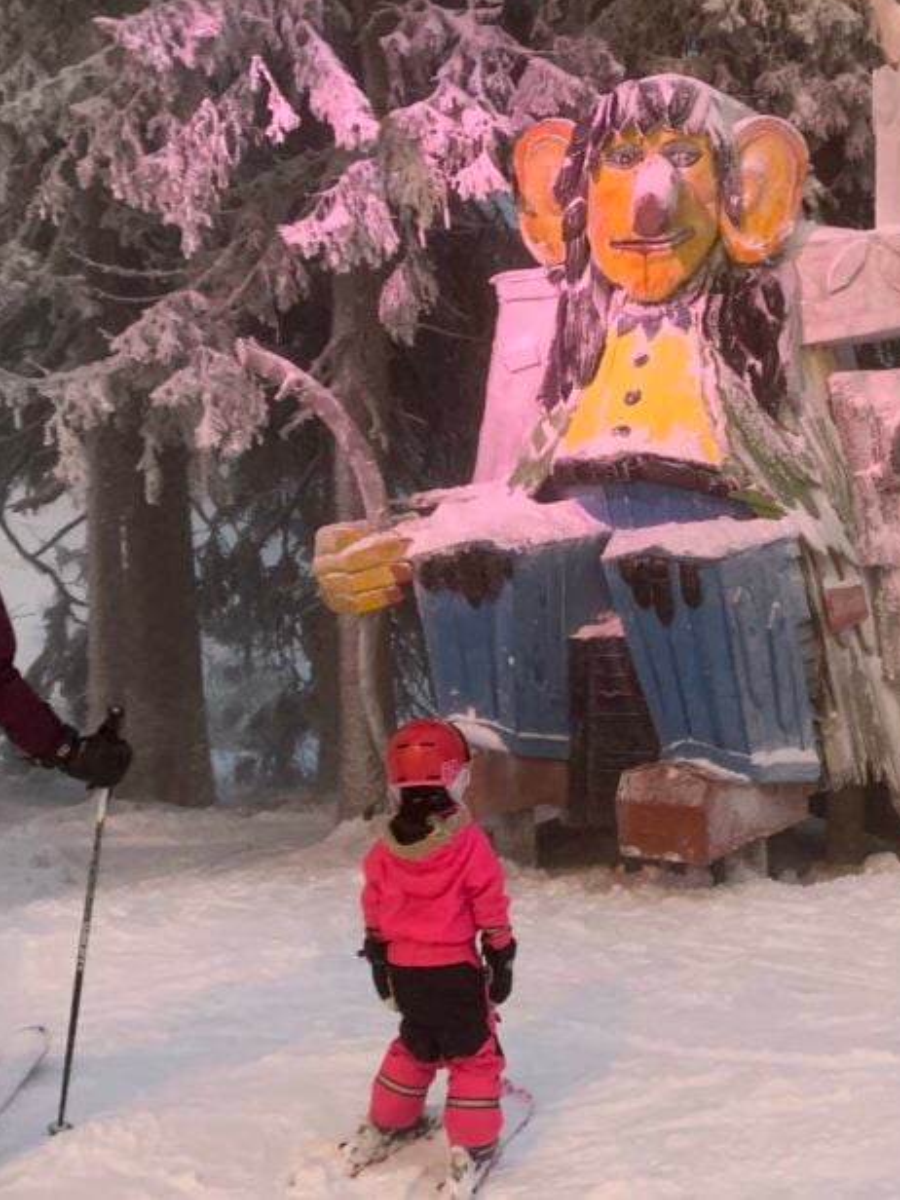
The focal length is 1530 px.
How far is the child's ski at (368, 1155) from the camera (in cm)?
279.7
